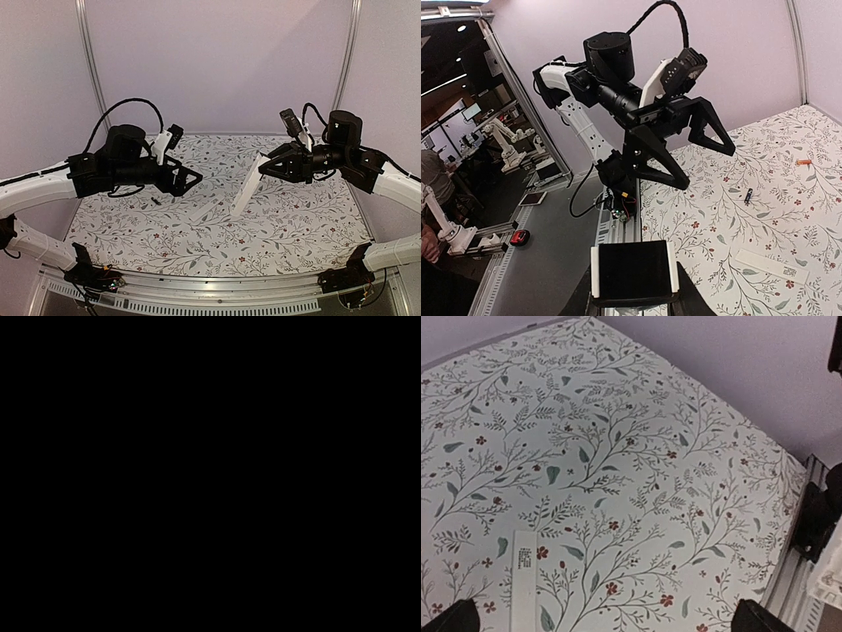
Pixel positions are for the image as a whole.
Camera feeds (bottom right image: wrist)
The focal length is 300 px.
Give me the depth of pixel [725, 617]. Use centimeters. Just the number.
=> 37.2
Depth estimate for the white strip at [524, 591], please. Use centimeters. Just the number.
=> 31.5
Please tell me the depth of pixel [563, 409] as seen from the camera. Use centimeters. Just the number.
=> 51.0
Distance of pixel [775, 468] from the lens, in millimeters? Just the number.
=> 597
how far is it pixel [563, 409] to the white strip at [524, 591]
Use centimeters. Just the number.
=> 31.5
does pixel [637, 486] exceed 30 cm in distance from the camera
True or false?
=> true
